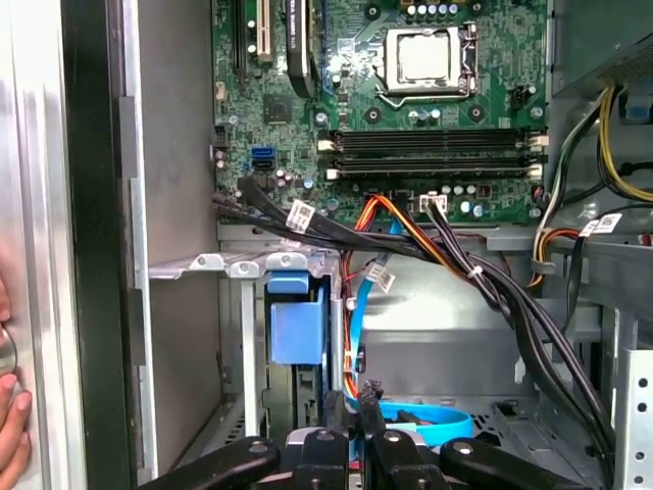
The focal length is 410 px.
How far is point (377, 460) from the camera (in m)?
0.103
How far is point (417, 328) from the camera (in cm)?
32.7
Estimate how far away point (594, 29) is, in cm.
24.9
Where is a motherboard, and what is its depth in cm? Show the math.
Pixel: (411, 101)
Endpoints: (214, 112), (545, 112)
Apparent span = 545 - 214 = 331 px
Real span ~ 24.5 cm
Depth = focal length * real span / apparent span = 410 * 24.5 / 331 = 30.3 cm
